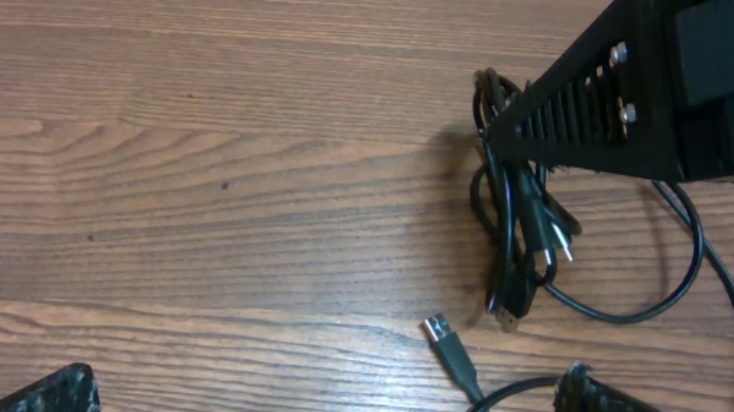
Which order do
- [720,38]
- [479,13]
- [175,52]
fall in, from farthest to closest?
[479,13]
[175,52]
[720,38]

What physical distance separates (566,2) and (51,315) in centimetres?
44.8

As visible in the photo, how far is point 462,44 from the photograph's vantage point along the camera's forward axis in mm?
377

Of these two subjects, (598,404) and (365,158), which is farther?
(365,158)

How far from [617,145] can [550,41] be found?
254 millimetres

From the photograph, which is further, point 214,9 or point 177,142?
point 214,9

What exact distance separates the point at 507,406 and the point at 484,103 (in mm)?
162

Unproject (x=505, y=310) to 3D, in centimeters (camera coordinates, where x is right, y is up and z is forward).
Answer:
(7.9, -6.0, 27.4)

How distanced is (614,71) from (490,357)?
6.24 inches

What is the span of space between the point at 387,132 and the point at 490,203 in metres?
0.083

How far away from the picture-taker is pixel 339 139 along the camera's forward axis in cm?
31.9

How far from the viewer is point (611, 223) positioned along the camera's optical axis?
0.314m

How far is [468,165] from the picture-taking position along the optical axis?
322mm

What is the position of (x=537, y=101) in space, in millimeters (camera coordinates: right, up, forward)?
(68, 42, 197)

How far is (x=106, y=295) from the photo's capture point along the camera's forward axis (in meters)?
0.249

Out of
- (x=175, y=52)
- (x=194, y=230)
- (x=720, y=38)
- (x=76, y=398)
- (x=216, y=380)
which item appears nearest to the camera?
(x=76, y=398)

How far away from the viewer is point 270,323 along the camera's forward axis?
0.832ft

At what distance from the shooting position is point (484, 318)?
271 millimetres

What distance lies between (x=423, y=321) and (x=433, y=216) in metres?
0.068

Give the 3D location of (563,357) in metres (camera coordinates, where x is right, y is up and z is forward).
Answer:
(0.109, -0.085, 0.266)

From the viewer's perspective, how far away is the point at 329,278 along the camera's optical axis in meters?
0.271

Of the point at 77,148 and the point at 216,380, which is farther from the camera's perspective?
the point at 77,148

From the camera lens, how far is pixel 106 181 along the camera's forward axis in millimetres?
282
